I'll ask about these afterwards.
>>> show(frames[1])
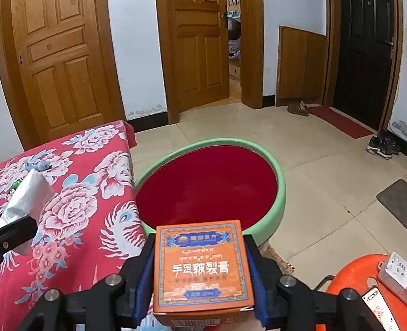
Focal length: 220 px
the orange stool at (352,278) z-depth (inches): 9.6
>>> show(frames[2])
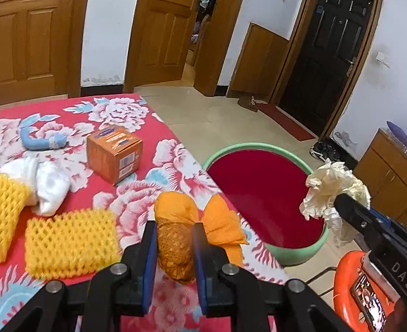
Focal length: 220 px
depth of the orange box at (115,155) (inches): 7.8
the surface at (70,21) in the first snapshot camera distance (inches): 48.0
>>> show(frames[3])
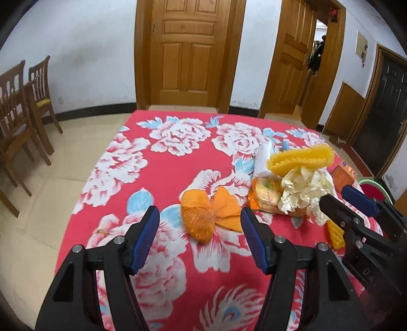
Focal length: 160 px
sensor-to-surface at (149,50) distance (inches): 47.0
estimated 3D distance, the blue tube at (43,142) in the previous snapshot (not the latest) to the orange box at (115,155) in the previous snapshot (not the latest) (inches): 4.8
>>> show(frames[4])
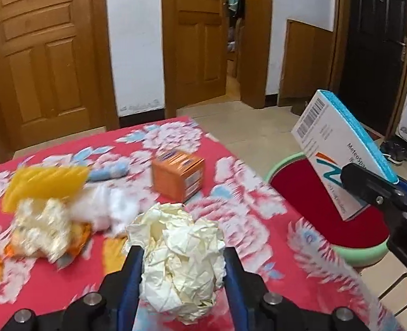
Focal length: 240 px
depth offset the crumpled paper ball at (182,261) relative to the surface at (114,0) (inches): -42.9
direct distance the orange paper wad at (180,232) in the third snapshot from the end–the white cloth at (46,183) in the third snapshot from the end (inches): 5.4
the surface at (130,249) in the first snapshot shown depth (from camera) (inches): 8.0
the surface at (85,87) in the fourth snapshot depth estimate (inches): 61.1
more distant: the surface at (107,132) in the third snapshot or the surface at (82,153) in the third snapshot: surface at (107,132) in the third snapshot
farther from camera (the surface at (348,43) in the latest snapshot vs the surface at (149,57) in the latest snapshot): surface at (348,43) in the latest snapshot
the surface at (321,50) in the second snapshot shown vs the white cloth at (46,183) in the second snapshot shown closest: white cloth at (46,183) in the second snapshot shown
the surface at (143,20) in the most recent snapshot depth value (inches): 53.1
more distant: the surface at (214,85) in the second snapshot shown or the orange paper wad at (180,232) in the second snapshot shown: surface at (214,85) in the second snapshot shown
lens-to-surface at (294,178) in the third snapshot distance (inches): 5.7
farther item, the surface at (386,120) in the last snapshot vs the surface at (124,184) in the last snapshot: surface at (386,120) in the last snapshot
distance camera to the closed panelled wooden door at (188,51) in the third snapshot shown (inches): 49.7
